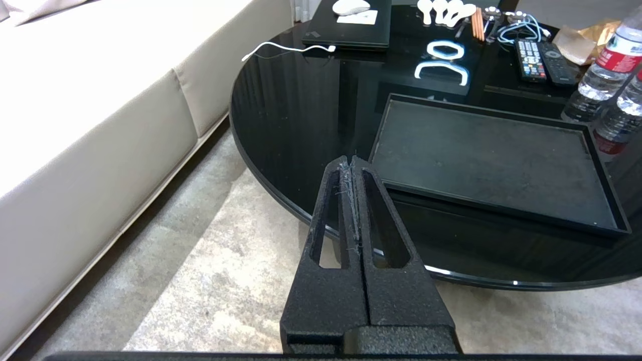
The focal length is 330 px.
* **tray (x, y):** <491, 156>
